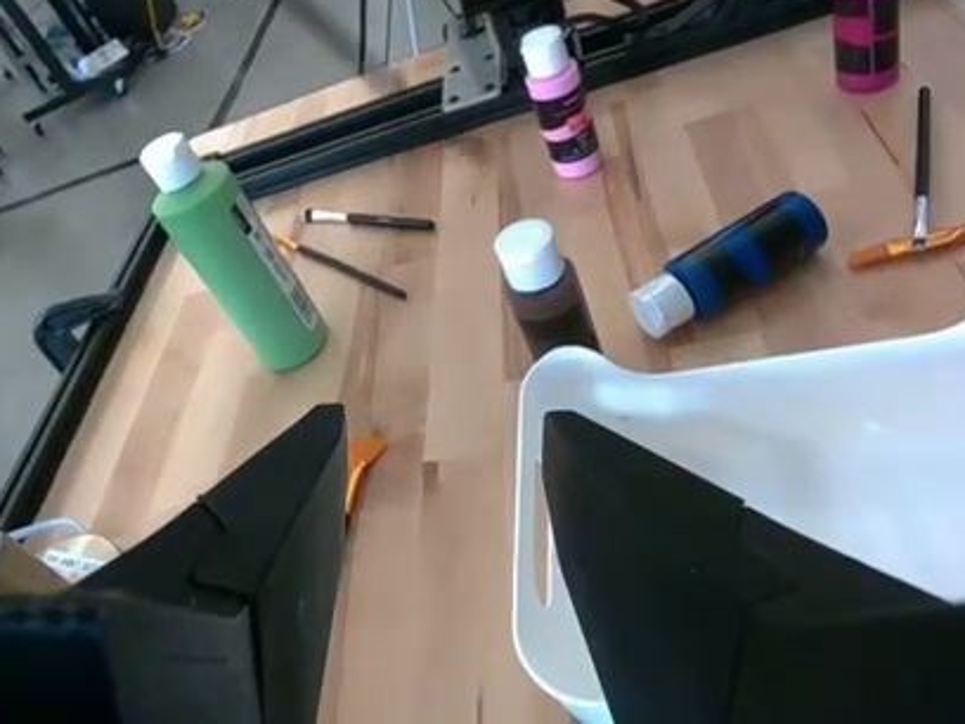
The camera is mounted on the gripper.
> Distance of the green bottle from the gripper fingertips? I need it in millimeters. No need to be exact.
Looks like 337 mm.
